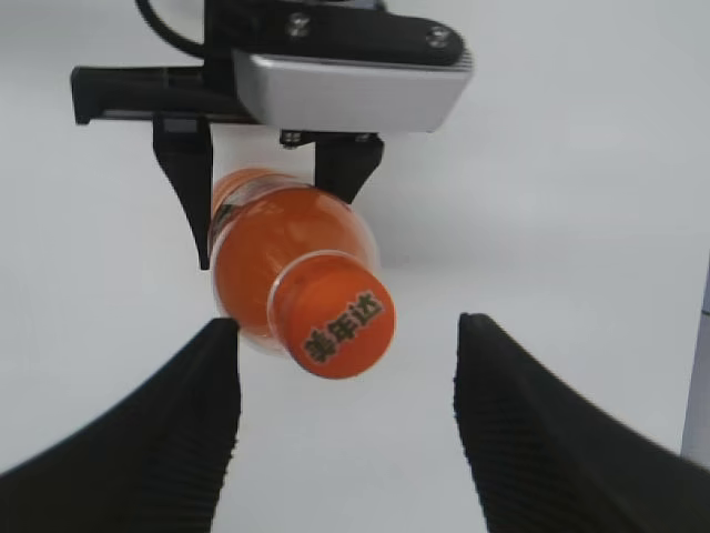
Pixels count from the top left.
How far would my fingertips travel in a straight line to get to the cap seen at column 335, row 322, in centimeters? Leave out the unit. 1.8
